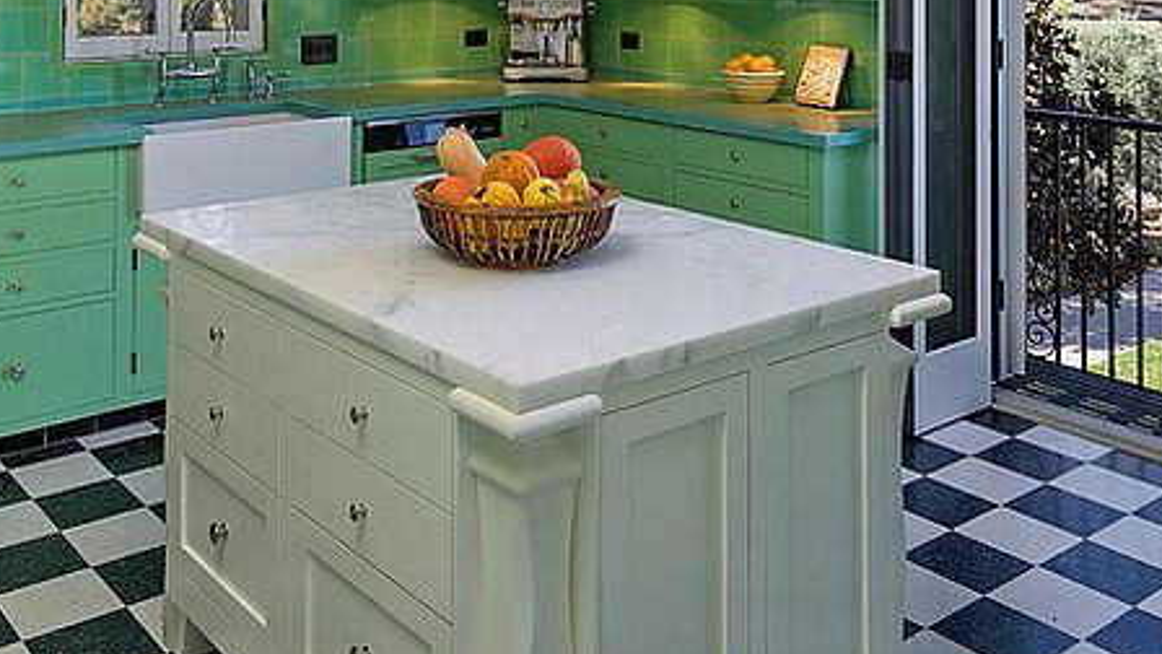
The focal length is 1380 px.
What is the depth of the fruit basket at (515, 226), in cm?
222.7
